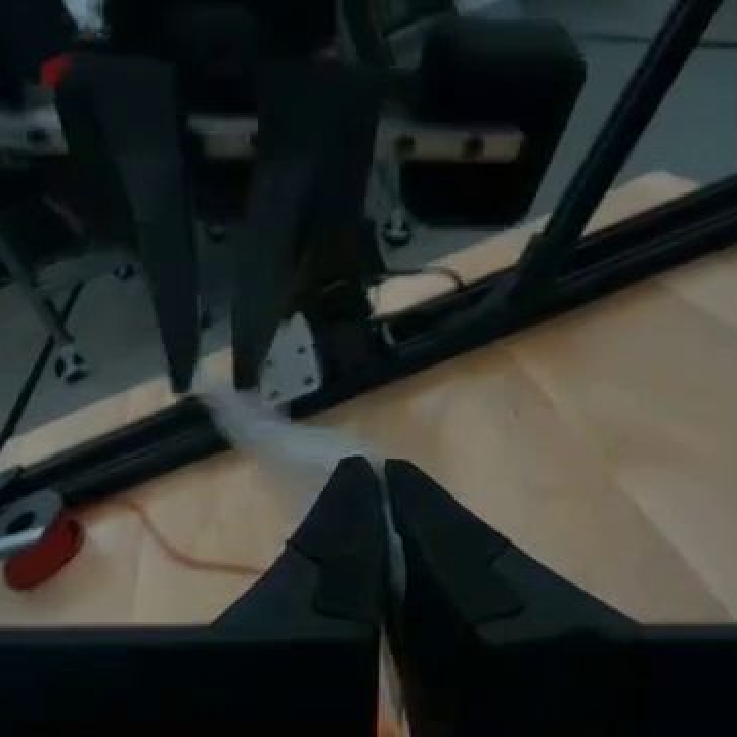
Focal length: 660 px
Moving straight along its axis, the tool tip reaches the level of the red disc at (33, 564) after 302 mm.
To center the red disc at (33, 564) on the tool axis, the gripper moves 223 mm left and 235 mm down.
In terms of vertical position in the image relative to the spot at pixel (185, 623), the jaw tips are further up.
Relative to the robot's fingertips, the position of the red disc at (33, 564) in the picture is lower.
